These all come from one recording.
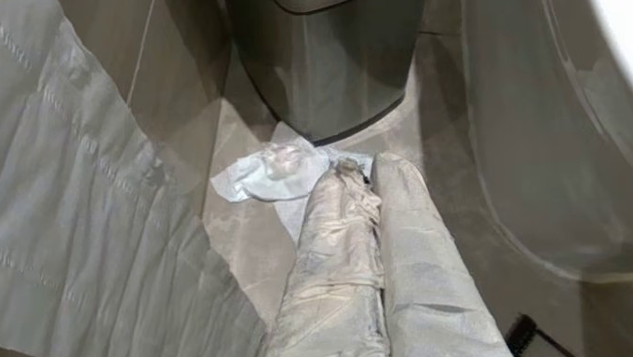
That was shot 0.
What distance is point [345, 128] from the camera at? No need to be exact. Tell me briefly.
From the lens, point [345, 128] is about 79 cm away.

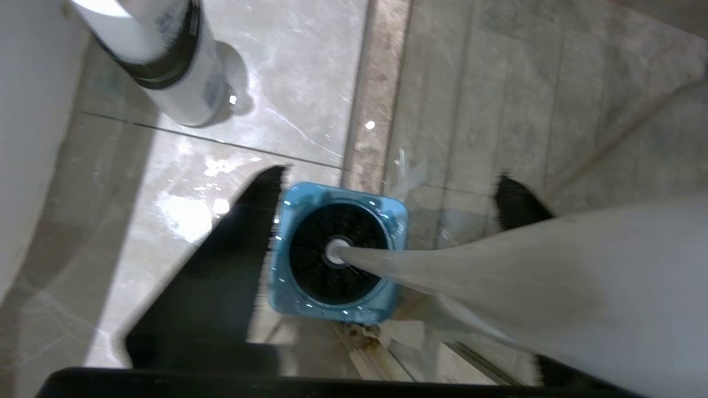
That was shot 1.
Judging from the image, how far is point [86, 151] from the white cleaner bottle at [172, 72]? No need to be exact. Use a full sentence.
As the crow flies, point [86, 151] to the white cleaner bottle at [172, 72] is 19 cm.

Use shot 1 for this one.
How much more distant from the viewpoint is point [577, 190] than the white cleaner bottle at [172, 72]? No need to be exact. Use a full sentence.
Point [577, 190] sits deeper in the scene than the white cleaner bottle at [172, 72], by 21 cm.

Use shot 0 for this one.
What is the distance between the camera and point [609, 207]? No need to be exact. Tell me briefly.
The camera sees point [609, 207] at a depth of 60 cm.

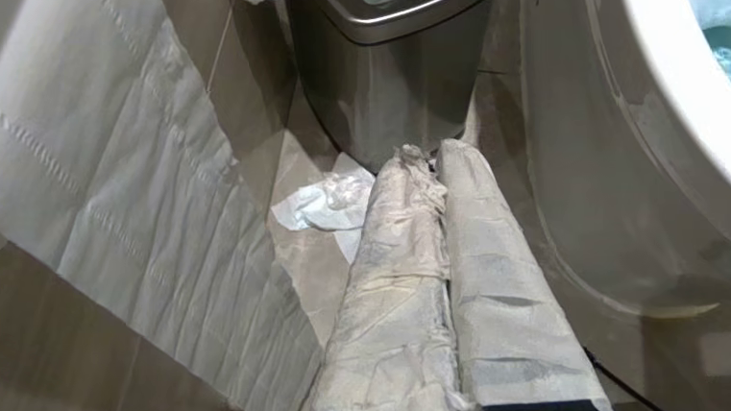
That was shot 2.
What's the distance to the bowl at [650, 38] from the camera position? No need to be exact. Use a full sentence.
The bowl at [650, 38] lies at roughly 40 cm from the camera.

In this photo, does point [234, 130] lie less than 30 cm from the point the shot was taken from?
nope

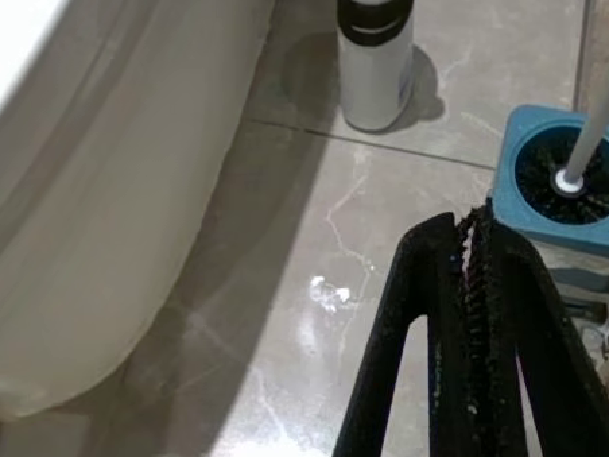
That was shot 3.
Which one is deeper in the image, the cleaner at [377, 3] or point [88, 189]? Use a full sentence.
Comparing point [88, 189] with the cleaner at [377, 3], the object at greater depth is the cleaner at [377, 3].

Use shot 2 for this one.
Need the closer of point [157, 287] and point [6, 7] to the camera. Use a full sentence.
Checking point [157, 287] against point [6, 7], the one with less depth is point [6, 7].

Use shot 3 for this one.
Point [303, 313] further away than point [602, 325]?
yep

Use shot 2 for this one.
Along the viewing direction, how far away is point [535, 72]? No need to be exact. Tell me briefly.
The camera sees point [535, 72] at a depth of 84 cm.

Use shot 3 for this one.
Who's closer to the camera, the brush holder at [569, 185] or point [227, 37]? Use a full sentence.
Looking at the brush holder at [569, 185] and point [227, 37], the camera sits closer to the brush holder at [569, 185].

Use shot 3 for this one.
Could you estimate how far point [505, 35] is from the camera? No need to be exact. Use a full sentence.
Seen from the camera, point [505, 35] lies at a depth of 86 cm.

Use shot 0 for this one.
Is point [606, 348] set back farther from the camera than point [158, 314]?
yep

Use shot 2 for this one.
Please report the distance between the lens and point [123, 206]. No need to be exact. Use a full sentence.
The distance between the camera and point [123, 206] comes out to 22 cm.

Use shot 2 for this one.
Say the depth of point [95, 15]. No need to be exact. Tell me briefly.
The distance from the camera to point [95, 15] is 19 cm.

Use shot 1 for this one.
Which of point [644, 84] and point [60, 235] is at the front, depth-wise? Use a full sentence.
In the depth comparison of point [644, 84] and point [60, 235], the closer one is point [60, 235].

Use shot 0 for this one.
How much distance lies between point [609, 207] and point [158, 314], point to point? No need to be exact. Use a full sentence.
The actual distance between point [609, 207] and point [158, 314] is close to 46 cm.

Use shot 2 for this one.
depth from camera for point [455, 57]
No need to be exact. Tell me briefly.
Point [455, 57] lies at roughly 67 cm from the camera.

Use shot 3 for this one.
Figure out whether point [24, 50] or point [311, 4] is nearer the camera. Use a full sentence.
Of point [311, 4] and point [24, 50], the shallower in depth is point [24, 50].

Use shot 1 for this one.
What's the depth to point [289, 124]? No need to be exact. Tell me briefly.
The range from the camera to point [289, 124] is 44 cm.

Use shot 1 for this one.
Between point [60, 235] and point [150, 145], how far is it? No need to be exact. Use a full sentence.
Taking depth into account, point [150, 145] and point [60, 235] are 13 cm apart.

